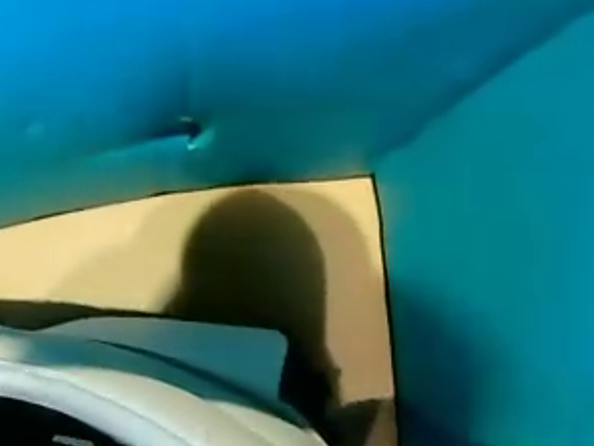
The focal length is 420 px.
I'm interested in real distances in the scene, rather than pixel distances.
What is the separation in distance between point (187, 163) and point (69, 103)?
50mm

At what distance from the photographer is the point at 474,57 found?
0.08 meters

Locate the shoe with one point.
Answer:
[7, 368]

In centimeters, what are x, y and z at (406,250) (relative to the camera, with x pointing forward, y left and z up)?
(14.0, -3.7, -0.8)

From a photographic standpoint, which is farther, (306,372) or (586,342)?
(306,372)

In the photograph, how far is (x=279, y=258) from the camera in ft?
0.49

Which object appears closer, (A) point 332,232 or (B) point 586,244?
(B) point 586,244

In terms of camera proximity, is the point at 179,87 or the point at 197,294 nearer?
the point at 179,87

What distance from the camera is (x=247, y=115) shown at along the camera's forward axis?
0.322 feet

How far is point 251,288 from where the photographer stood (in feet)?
0.48

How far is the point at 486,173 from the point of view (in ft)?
0.31

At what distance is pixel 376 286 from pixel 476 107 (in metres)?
0.08

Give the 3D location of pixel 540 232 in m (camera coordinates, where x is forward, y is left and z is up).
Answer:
(0.078, -0.051, 0.001)

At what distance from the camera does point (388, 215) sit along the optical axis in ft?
0.50

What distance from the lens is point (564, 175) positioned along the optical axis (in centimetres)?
7.0

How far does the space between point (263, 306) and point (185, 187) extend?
5.0 centimetres

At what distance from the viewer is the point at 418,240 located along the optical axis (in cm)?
13.1

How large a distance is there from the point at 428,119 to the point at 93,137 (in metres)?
0.09

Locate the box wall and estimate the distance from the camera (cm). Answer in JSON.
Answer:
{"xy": [546, 226], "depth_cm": 7.6}
